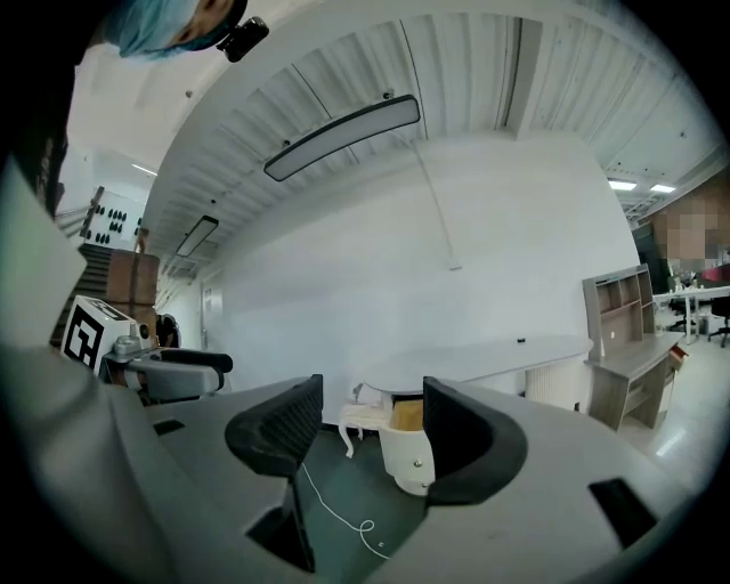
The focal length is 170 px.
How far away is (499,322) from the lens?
973 mm

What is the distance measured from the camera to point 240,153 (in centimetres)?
111.9

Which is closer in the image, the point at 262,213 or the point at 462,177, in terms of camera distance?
the point at 462,177

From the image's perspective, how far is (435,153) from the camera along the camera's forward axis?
49.56 inches

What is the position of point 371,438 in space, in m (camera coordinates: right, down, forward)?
(0.039, 1.231, 1.175)

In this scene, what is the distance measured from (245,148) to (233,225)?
1450mm

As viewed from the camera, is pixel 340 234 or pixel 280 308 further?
pixel 280 308

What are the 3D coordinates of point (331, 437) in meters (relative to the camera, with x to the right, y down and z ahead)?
(-0.325, 1.352, 1.289)

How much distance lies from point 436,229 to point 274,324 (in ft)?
5.875

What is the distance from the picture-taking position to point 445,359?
0.841 meters

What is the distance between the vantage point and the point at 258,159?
4.111 feet

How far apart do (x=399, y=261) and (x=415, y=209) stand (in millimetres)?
457

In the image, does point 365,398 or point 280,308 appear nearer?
point 365,398

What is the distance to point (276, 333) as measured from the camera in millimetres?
1673

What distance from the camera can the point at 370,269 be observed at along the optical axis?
136.1cm

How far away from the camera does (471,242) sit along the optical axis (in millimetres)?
1094

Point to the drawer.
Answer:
(407, 439)

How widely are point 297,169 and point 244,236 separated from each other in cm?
161.5
